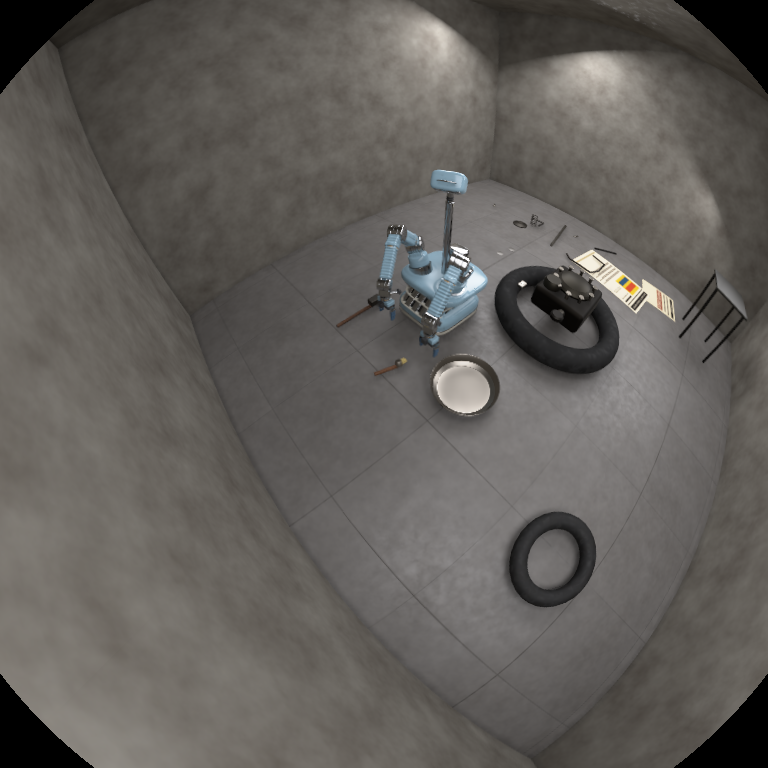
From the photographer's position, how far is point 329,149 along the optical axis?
7.043 ft

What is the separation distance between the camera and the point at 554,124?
7.393 ft

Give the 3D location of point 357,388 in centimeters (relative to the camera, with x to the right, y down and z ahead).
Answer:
(-16.8, 2.9, 183.5)

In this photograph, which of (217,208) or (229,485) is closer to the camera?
(229,485)

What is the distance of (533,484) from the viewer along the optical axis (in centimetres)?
142.1

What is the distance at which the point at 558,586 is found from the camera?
1093 mm

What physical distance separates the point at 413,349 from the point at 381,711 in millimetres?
1959

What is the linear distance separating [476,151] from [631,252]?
2.647m

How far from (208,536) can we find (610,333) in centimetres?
261.4

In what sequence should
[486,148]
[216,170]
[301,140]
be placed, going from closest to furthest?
[216,170] < [301,140] < [486,148]

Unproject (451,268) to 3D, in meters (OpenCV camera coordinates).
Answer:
(0.315, -0.539, 1.256)

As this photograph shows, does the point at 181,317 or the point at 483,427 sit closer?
the point at 483,427

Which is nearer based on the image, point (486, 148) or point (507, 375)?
point (507, 375)

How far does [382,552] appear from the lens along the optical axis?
131.4cm

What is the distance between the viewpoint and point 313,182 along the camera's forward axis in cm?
233.3

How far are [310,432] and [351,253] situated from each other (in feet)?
6.056

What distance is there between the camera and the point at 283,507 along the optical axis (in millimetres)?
1464

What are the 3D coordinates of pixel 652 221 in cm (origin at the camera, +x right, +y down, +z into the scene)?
(336.3, -203.5, 208.7)

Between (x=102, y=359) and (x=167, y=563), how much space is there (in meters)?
0.628

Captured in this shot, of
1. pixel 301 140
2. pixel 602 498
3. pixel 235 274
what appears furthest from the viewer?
pixel 235 274

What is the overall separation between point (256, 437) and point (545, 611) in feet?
6.546

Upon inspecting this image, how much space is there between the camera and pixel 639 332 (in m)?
1.925

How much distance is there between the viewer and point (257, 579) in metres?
0.704
